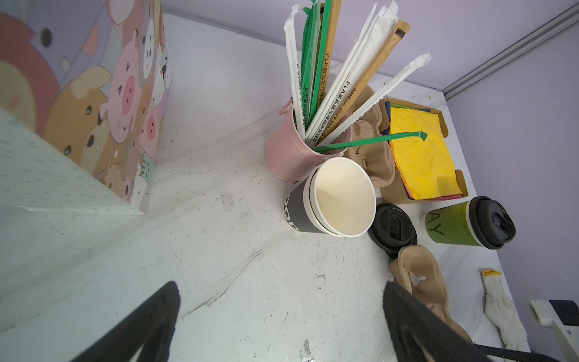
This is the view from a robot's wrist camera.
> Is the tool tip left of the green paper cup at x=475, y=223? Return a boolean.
true
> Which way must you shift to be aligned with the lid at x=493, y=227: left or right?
right
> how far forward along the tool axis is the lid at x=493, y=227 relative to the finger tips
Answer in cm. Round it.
around 21 cm
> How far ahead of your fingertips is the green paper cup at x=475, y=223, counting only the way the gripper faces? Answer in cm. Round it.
around 22 cm
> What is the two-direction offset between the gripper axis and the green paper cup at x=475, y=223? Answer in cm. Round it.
33 cm right / 14 cm down
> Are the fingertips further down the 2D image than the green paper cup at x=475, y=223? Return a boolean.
true
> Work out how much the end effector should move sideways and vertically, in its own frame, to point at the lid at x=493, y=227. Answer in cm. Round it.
36 cm right / 14 cm down
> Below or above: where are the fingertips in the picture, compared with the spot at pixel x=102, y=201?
below
